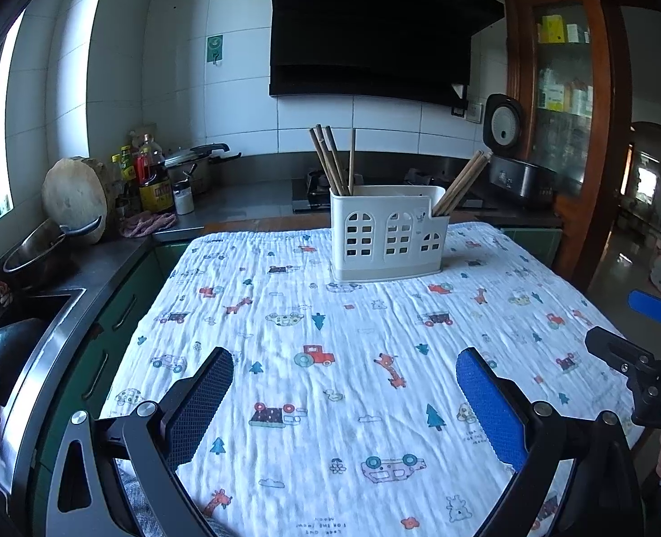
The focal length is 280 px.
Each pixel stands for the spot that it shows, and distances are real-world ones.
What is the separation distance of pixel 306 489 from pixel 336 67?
1263mm

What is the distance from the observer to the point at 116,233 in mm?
693

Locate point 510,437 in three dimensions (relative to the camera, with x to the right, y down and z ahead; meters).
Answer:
(0.052, 0.050, 0.057)

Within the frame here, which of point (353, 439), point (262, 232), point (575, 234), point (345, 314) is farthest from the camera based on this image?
point (575, 234)

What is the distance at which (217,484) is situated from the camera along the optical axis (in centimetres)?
17.2

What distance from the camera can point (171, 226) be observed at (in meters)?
0.737

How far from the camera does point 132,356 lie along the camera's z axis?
290 millimetres

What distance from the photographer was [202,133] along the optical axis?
1043 mm

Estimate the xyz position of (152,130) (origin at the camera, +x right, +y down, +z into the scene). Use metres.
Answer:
(-0.813, -0.623, 0.956)

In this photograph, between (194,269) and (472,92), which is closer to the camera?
(194,269)

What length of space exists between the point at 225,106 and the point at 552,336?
1.325 metres

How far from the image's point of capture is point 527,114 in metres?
0.983

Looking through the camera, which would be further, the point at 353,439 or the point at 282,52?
the point at 282,52

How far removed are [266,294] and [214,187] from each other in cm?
87.8

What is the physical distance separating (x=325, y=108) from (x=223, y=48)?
21.95 inches

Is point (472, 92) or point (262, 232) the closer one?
point (262, 232)

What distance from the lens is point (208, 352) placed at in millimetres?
313

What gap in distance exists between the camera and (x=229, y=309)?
1.277 ft

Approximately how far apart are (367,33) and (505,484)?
1332 mm

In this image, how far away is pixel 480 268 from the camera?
0.482m

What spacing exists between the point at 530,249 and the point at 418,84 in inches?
33.52

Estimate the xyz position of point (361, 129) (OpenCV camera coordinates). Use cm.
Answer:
(13.3, -62.8, 113.6)

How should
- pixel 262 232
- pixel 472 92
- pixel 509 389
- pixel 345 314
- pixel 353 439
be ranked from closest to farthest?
1. pixel 509 389
2. pixel 353 439
3. pixel 345 314
4. pixel 262 232
5. pixel 472 92
